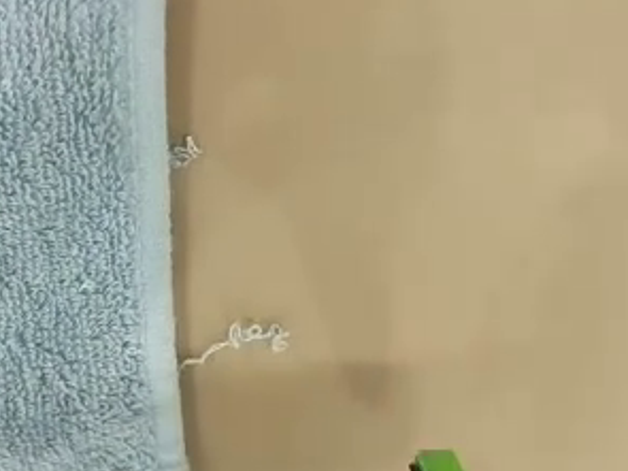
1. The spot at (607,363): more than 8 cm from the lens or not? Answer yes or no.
Yes.
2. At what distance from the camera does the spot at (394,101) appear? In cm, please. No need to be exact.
14 cm.
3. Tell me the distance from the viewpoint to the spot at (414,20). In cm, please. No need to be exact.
14 cm.
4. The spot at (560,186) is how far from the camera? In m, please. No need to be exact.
0.15 m.
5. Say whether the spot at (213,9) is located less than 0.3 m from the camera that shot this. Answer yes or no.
Yes.
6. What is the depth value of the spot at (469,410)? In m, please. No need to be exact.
0.17 m.
